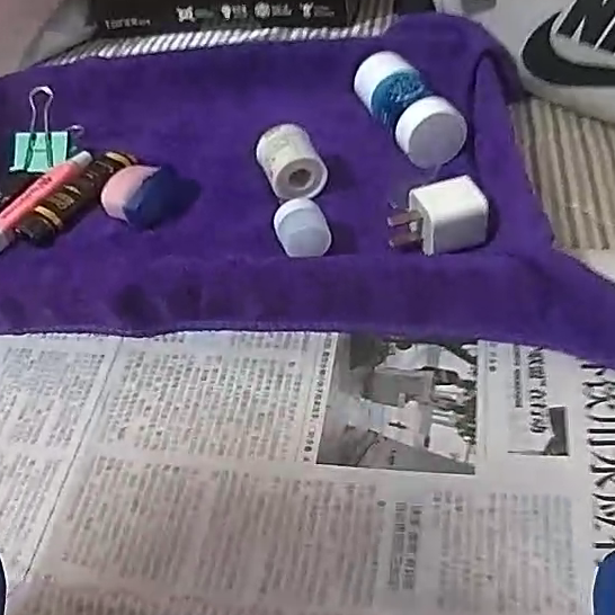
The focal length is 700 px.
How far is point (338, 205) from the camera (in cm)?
34.7
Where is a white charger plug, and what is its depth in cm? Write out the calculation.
Location: (446, 217)
Opposite edges: (390, 225), (489, 208)
Size in pixels = √((489 − 390)² + (225 − 208)²) = 100 px
Physical size ≈ 4.6 cm
Depth = focal length × physical size / size in pixels = 700 × 4.6 / 100 = 32.2 cm
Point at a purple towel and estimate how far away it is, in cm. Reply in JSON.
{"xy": [196, 110], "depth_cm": 42.4}
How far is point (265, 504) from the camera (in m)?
0.251
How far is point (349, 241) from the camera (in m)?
0.330
